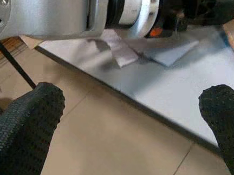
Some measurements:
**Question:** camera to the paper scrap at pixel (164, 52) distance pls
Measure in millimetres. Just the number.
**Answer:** 206

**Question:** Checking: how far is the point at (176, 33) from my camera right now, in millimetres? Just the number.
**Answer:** 217

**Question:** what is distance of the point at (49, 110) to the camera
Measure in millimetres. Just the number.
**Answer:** 86

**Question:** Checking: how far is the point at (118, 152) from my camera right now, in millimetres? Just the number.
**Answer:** 885

